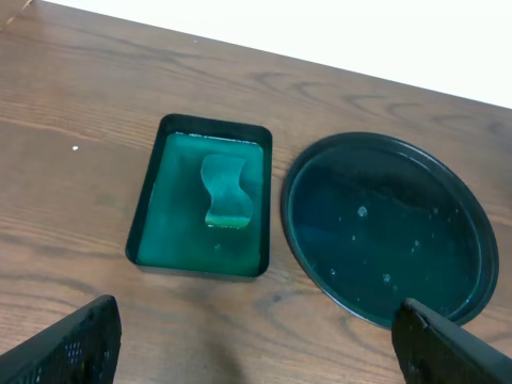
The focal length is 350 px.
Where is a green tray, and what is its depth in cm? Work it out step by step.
Location: (143, 229)
Edges: (142, 187), (269, 205)
Size in pixels = √((269 − 142)² + (205 − 187)²) = 128 px
True size ≈ 19.5 cm
Depth = focal length × true size ÷ size in pixels = 350 × 19.5 ÷ 128 = 53.3 cm
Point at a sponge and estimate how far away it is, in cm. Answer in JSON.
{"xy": [226, 192], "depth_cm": 52.3}
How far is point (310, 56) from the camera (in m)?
0.768
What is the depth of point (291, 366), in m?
0.432
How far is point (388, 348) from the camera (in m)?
0.462
